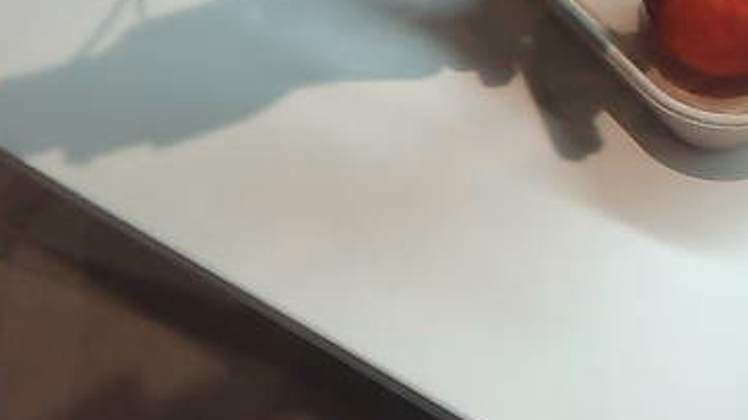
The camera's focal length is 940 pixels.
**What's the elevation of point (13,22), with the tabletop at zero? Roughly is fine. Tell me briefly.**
It's 0 mm up.

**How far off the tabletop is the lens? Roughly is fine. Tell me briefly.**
It's 336 mm up.

